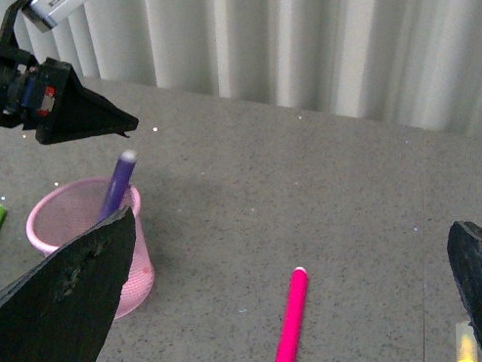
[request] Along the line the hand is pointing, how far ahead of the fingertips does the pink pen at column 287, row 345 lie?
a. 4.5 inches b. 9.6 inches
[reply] a
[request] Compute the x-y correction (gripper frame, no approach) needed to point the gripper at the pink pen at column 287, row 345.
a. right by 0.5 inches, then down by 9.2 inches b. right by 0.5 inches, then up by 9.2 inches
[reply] a
